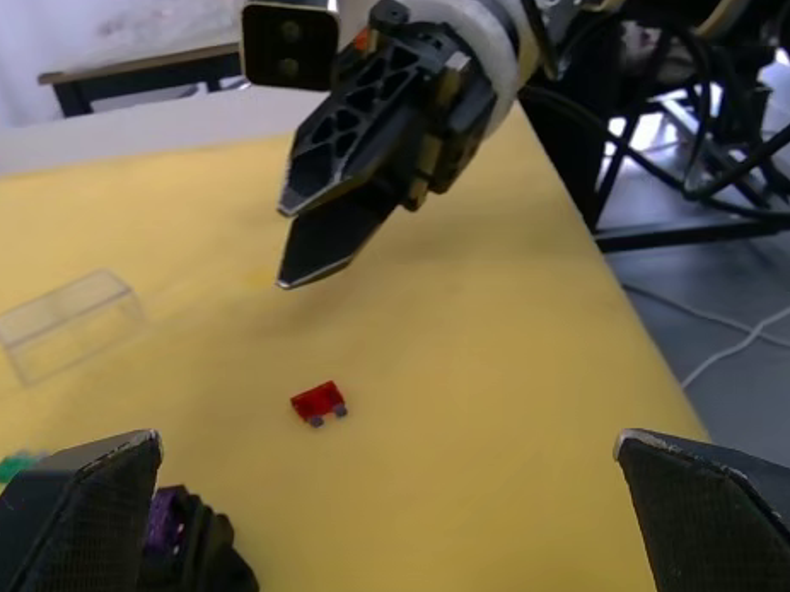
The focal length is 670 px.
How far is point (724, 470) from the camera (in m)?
0.076
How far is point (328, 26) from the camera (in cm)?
26.5
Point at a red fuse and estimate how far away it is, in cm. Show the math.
Pixel: (323, 400)
Edge pixels: (299, 414), (342, 396)
Span in the image = sqrt((342 - 299)**2 + (414 - 396)**2) = 47 px
Physical span ~ 1.8 cm
Distance from the camera = focal length * physical span / span in the image = 670 * 1.8 / 47 = 25.7 cm
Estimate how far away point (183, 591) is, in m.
0.172
